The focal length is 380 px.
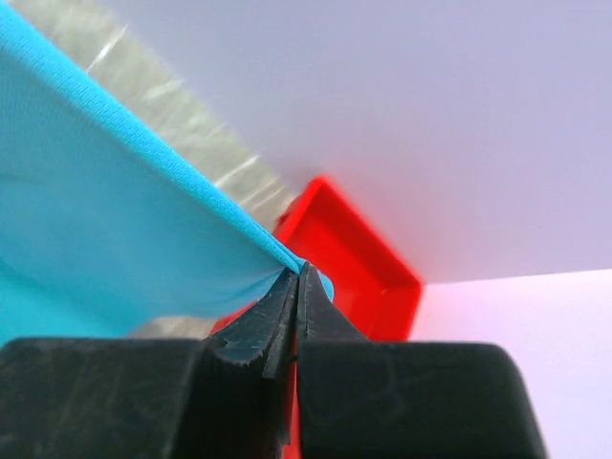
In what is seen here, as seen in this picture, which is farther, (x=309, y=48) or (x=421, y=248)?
(x=421, y=248)

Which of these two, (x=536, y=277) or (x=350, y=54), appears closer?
(x=350, y=54)

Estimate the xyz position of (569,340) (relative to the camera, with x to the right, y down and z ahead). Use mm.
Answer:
(305, 135, 443)

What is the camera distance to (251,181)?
0.576 meters

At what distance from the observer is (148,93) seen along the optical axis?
1.637 ft

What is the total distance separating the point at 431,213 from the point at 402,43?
0.796ft

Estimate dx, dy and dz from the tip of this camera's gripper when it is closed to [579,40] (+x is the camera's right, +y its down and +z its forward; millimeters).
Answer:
(219, -169, 150)

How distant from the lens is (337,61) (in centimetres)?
40.7

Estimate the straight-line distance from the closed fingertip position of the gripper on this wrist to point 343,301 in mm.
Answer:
508

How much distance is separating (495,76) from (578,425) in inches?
14.34

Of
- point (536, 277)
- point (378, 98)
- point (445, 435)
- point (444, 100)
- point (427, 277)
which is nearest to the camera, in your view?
point (445, 435)

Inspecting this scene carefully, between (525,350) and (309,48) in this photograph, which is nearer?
(309,48)

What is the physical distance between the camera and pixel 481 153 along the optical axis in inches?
16.48

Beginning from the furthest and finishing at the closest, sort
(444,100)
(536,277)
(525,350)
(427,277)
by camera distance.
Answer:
(427,277) > (536,277) > (525,350) > (444,100)

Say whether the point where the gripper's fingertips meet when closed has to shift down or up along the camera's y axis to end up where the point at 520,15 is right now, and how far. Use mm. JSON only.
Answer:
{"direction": "up", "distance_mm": 191}

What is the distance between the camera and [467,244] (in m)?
0.544

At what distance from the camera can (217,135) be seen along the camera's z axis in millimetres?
553

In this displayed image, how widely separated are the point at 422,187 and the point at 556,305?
229 millimetres

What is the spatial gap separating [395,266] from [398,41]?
38.3 centimetres

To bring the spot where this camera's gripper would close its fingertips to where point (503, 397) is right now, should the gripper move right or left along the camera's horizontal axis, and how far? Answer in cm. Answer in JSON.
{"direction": "right", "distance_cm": 2.1}

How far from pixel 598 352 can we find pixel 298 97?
17.91 inches

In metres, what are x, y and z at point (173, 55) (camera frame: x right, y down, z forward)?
(-0.188, -0.231, 0.501)

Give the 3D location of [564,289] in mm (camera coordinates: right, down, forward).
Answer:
(328, 81, 487)

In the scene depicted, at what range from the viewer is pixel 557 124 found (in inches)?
14.05

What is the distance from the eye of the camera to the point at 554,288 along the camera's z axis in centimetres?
49.7

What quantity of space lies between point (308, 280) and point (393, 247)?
1.714 ft

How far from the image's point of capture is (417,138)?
439 mm
